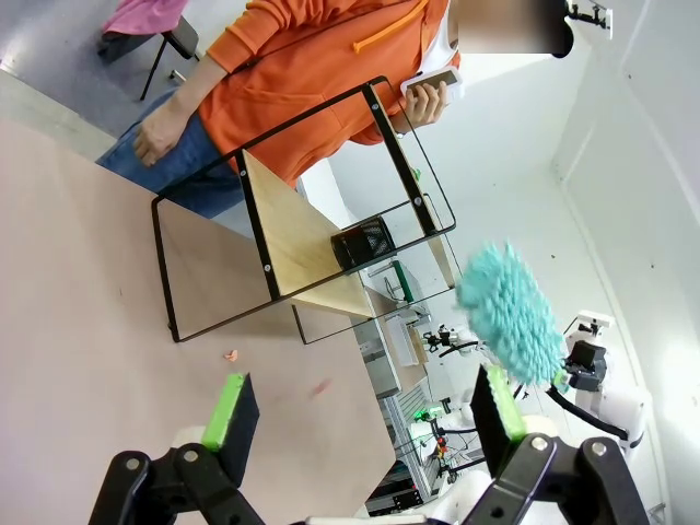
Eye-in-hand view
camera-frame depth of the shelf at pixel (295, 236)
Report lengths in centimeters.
52.6 centimeters.
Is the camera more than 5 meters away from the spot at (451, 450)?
No.
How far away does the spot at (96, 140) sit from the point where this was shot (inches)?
48.2 inches.
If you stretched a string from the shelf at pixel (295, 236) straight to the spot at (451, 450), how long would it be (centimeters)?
231.2 centimeters.
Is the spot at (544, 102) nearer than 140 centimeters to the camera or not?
No.
